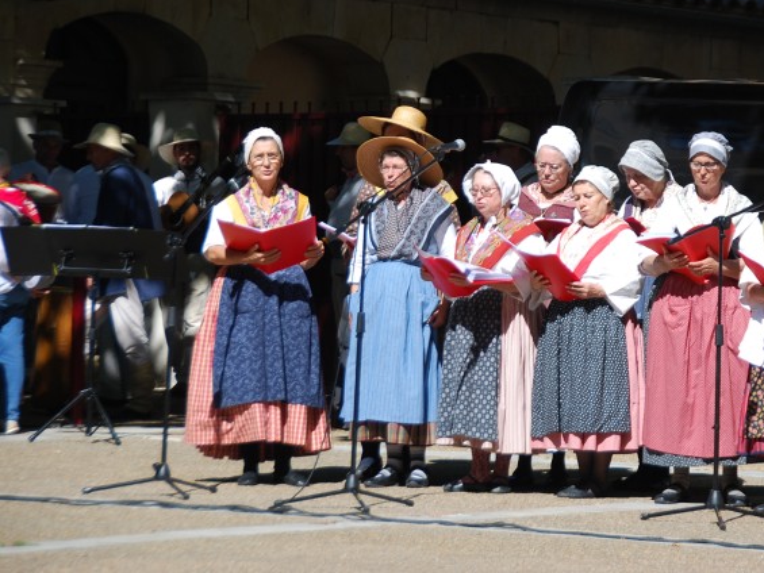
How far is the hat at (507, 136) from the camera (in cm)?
2780.0
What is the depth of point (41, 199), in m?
24.835
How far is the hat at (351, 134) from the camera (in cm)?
2540.0
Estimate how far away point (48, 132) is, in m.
28.735
